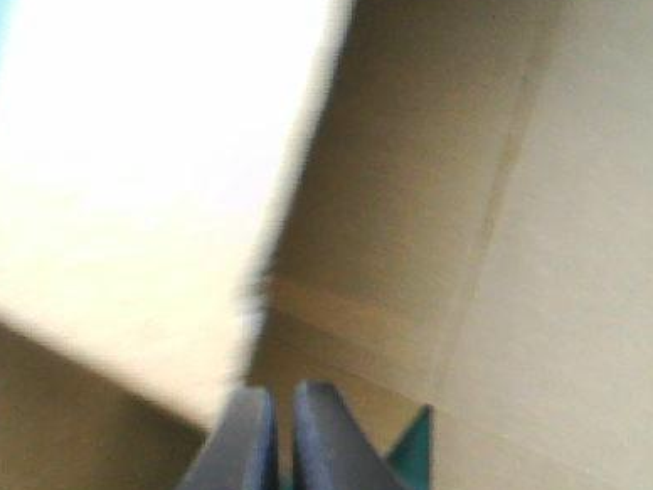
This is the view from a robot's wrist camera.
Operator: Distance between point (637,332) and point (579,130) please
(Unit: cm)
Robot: ~8.8 cm
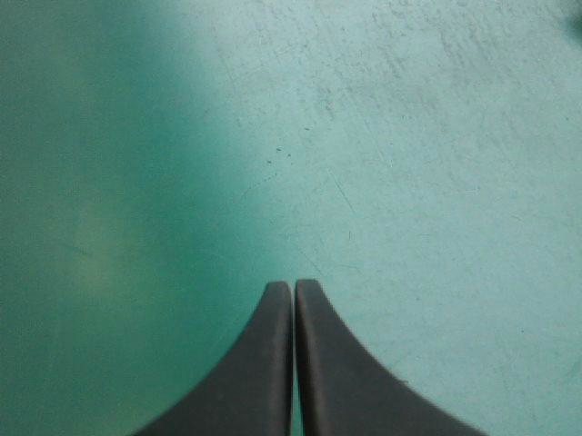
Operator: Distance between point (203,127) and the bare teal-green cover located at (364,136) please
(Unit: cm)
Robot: ~13.1 cm
